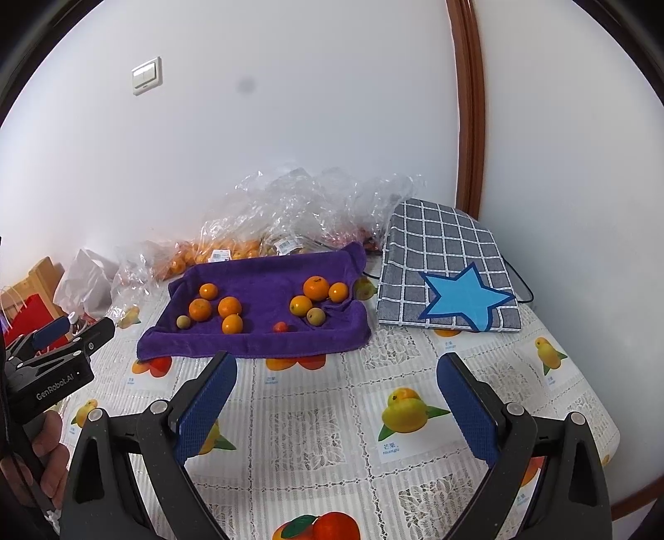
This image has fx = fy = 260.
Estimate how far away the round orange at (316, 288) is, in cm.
41.0
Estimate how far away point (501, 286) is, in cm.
37.5
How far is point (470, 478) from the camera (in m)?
0.176
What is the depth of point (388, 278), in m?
0.428
